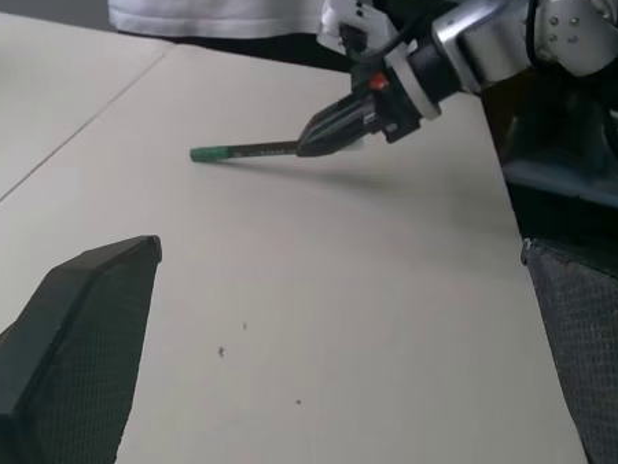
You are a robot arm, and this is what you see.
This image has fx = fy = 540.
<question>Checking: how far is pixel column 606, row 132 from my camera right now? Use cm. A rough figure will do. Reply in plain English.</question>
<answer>Measured from the camera, pixel column 606, row 132 is 36 centimetres away.</answer>
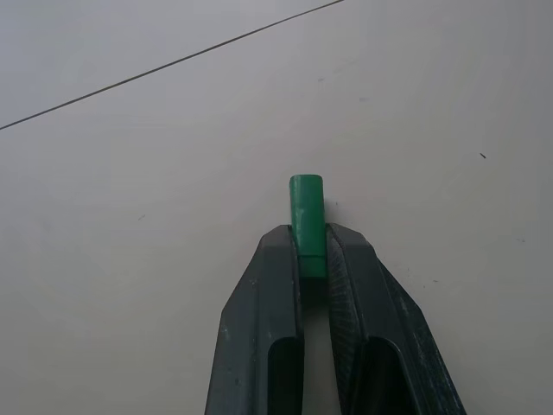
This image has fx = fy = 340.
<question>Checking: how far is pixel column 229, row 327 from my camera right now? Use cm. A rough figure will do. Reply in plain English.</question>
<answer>Measured from the camera, pixel column 229, row 327 is 6 centimetres away.</answer>
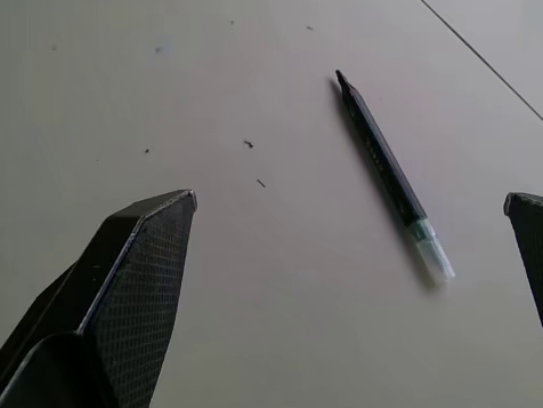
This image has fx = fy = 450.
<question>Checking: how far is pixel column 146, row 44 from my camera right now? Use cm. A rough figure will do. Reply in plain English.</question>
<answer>Measured from the camera, pixel column 146, row 44 is 25 centimetres away.</answer>
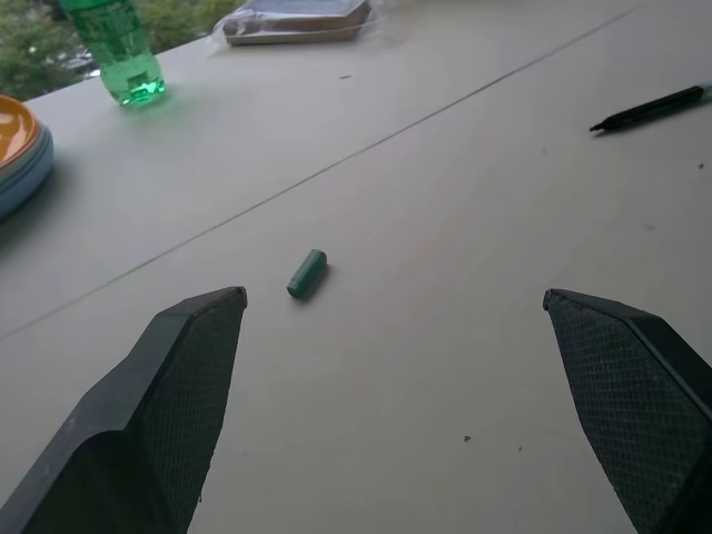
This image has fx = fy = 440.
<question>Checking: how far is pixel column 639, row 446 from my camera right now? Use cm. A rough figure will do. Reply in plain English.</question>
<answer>Measured from the camera, pixel column 639, row 446 is 7 centimetres away.</answer>
